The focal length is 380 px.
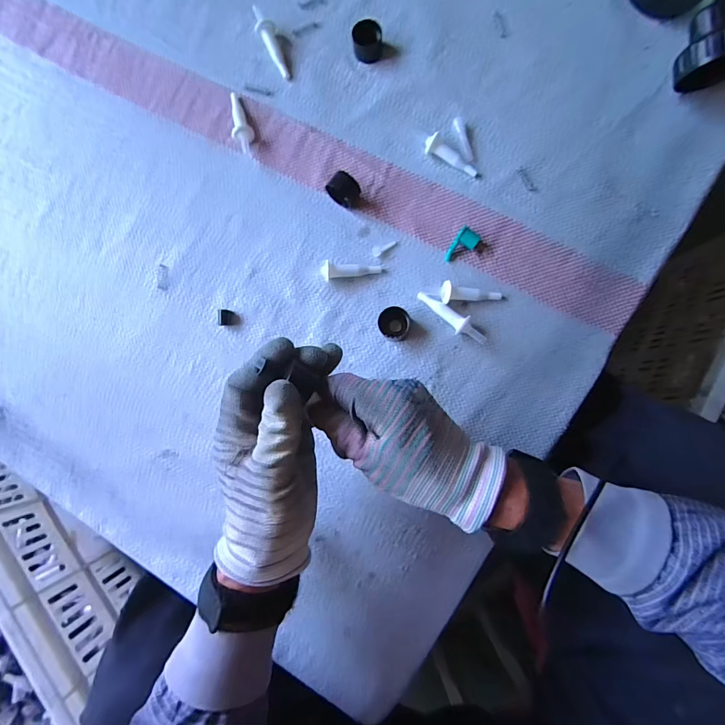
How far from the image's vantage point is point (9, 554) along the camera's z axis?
45.4cm

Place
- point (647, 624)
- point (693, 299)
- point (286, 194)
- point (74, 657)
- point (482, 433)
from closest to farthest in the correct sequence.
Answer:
point (647, 624)
point (482, 433)
point (286, 194)
point (74, 657)
point (693, 299)

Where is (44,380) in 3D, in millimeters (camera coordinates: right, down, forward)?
(-339, 19, 405)

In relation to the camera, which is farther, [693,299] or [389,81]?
[693,299]

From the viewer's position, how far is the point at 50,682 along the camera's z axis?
1.328ft

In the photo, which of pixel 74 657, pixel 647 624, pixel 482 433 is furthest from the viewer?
pixel 74 657

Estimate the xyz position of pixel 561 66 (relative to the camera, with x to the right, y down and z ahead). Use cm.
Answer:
(20.3, -30.3, 38.9)

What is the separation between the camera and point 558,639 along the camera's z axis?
377 mm

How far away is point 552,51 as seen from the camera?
0.389m

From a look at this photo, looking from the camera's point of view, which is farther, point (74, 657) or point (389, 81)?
point (74, 657)

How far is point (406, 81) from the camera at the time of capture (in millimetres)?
396

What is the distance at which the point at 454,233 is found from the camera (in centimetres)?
37.8

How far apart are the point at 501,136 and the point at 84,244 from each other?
455mm

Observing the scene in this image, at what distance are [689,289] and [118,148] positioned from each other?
84.2cm

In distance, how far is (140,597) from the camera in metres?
0.382

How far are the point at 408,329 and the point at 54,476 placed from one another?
1.312 feet

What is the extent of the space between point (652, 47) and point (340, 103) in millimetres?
317

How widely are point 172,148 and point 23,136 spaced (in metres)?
0.175

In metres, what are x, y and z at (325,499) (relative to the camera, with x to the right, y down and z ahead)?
(-0.037, 0.133, 0.370)

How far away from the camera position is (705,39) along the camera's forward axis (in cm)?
33.1

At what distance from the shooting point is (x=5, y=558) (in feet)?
1.469

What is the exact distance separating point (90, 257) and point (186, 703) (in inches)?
16.23
